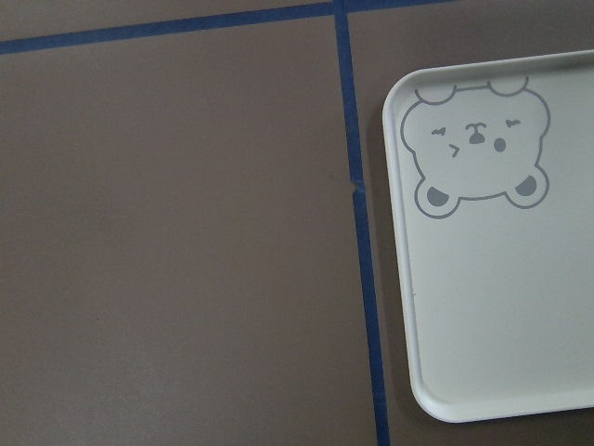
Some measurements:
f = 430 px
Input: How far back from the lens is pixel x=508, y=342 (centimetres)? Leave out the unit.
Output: 33.4
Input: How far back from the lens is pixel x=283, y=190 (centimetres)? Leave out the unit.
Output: 33.4
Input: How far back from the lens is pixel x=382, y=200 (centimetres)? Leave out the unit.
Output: 33.3
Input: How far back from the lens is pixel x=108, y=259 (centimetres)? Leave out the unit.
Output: 34.0
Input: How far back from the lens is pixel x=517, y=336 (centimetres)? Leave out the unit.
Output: 33.4
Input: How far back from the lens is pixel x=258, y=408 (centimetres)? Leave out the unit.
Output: 34.3
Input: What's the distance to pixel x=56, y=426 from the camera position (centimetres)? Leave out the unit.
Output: 34.7
